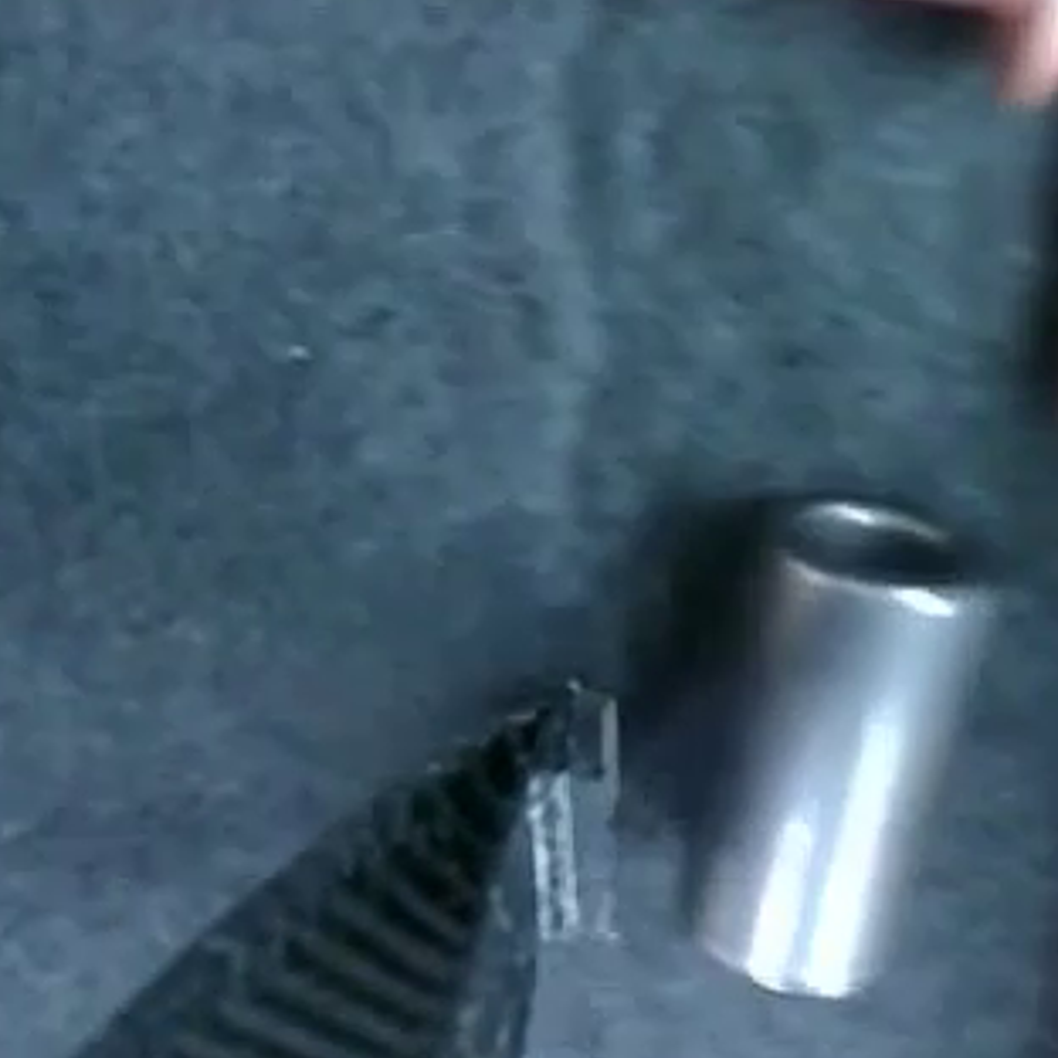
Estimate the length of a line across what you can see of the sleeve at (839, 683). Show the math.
Real span ~ 4.1 cm
Endpoints: (746, 978), (895, 509)
Span in pixels = sqrt((895 - 746)**2 + (978 - 509)**2) = 492 px
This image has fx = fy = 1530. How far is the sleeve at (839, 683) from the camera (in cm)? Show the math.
Distance = focal length * real span / span in pixels = 1530 * 4.1 / 492 = 12.7 cm
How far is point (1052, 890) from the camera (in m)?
0.14
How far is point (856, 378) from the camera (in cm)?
11.9
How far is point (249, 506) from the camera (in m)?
0.12
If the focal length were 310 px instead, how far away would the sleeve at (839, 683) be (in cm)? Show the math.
Distance = focal length * real span / span in pixels = 310 * 4.1 / 492 = 2.6 cm
